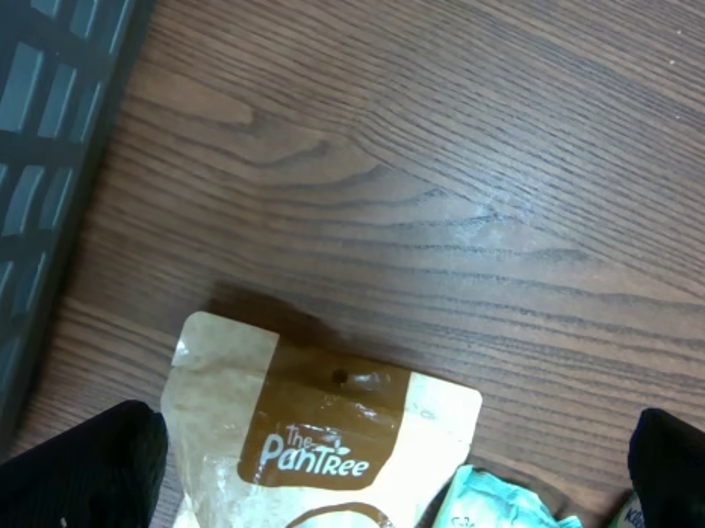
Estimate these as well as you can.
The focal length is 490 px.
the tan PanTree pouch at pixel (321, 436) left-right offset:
left by 1.3 inches
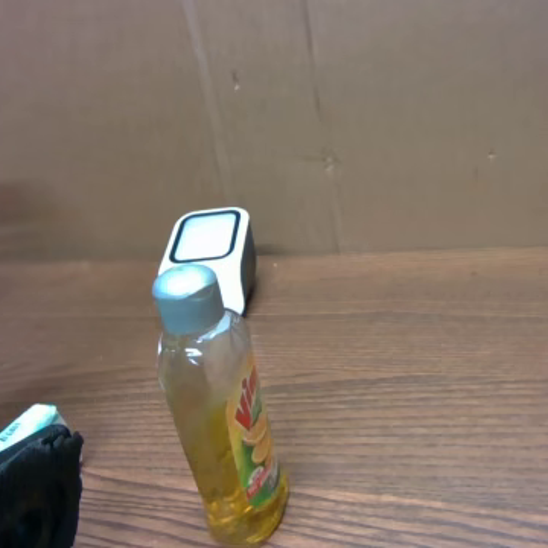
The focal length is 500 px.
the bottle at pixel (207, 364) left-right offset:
left by 2.6 inches
